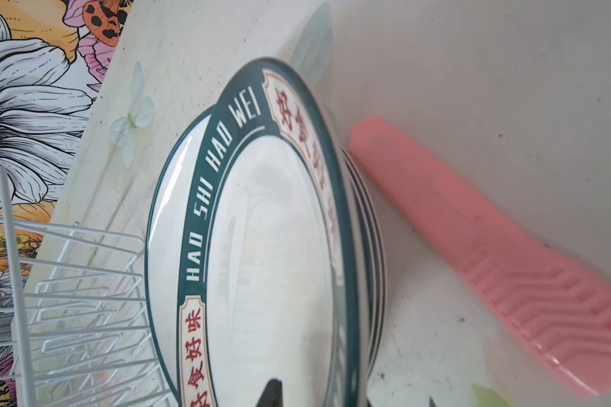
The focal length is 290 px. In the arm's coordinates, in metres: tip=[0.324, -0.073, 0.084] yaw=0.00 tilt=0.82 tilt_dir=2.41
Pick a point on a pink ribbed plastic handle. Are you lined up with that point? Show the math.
Pink ribbed plastic handle: at (574, 319)
Spot straight below the gripper: (394, 336)
Offset right in the picture ≈ 0.069 m
Offset up in the picture ≈ 0.021 m
Picture right, in the arm's axes = (cos(yaw), sin(yaw)) = (cos(0.00), sin(0.00)) = (1.000, 0.000)
Picture up, in the arm's axes = (-sin(yaw), cos(yaw)) = (0.000, 1.000)
Move = offset right * picture right + offset up * picture up = 0.069 * (1.000, 0.000) + 0.021 * (0.000, 1.000) = (0.069, 0.021) m
Target = tip + move = (0.324, -0.073) + (0.069, 0.021) = (0.393, -0.052) m
Distance to move = sqrt(0.069^2 + 0.021^2) = 0.072 m
Lined up (within 0.02 m)? 0.072 >= 0.02, so no
